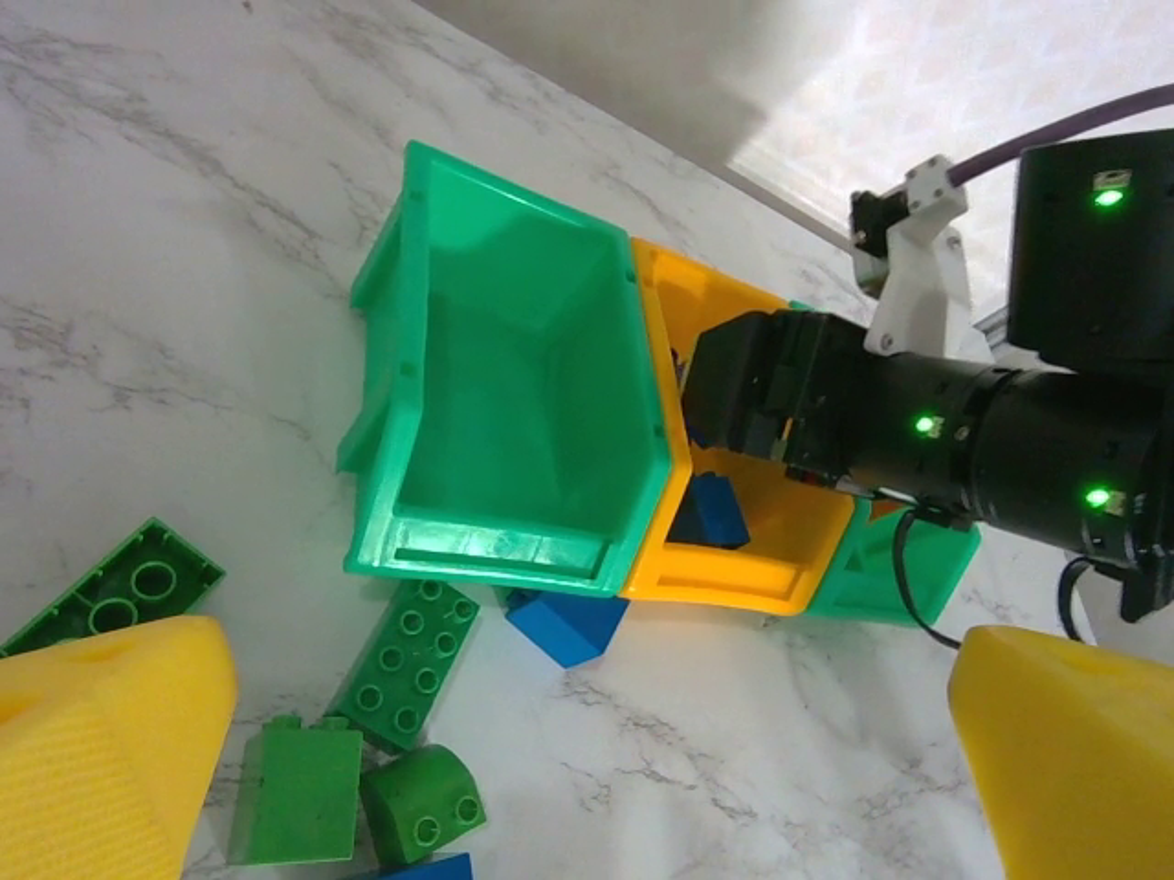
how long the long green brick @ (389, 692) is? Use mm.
Around 62 mm
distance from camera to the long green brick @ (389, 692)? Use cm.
Around 26.4 cm
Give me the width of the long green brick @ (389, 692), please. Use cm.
Around 3.1 cm
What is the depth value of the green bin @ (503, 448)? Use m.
Around 0.360 m
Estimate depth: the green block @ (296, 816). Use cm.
Around 22.0 cm
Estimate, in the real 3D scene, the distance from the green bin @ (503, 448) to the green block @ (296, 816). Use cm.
Around 18.5 cm
